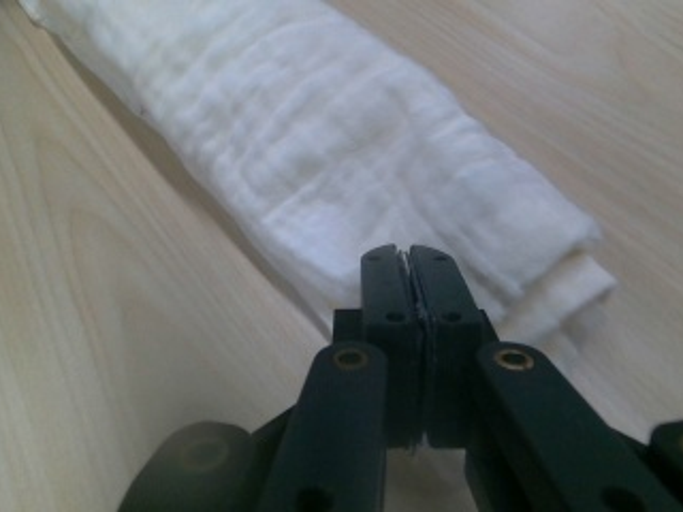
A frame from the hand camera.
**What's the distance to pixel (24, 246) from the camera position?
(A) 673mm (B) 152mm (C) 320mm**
B

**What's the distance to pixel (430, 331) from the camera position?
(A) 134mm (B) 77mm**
B

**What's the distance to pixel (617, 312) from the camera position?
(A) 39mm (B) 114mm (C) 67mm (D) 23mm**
B

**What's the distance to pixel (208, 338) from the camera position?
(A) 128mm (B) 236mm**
A

